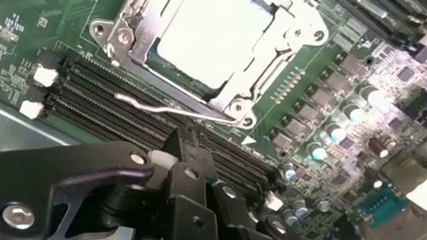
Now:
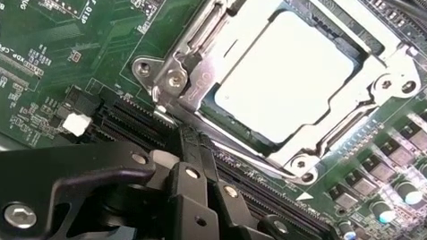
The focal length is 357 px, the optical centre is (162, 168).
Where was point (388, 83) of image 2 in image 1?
[299, 32]
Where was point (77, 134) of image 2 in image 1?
[46, 85]
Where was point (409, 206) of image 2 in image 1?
[340, 146]
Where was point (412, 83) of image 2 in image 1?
[321, 33]
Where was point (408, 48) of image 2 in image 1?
[310, 1]
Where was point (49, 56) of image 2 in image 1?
[22, 23]
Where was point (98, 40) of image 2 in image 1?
[60, 8]
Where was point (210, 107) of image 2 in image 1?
[157, 61]
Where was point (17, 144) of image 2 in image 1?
[0, 102]
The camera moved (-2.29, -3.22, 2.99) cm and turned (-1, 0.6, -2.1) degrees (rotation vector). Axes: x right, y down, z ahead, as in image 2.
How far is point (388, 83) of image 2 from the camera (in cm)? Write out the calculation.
In image 1: (299, 32)
Lens distortion: small
With the camera's turn undone = (299, 32) rotated by (1, -0.6, 2.1) degrees = (301, 30)
Shift in x = 301 - 388 = -87 px
Pixels from centre = 301 - 162 = 139 px
Depth = (focal length · move right - pixels from centre · move ahead) / shift = (357 · (-2.29) - 139 · 2.99) / (-87) = (-817.53 - 415.61) / (-87) = -1233.14 / (-87) = 14.2 cm
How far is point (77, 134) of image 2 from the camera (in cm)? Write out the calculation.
In image 1: (46, 85)
Lens distortion: small
With the camera's turn undone = (46, 85) rotated by (1, -0.6, 2.1) degrees = (45, 74)
Shift in y = 74 - 134 = -60 px
Pixels from centre = 74 - 168 = -94 px
Depth = (focal length · move down - pixels from centre · move ahead) / shift = (357 · (-3.22) - (-94) · 2.99) / (-60) = (-1149.54 - (-281.06)) / (-60) = -868.48 / (-60) = 14.5 cm
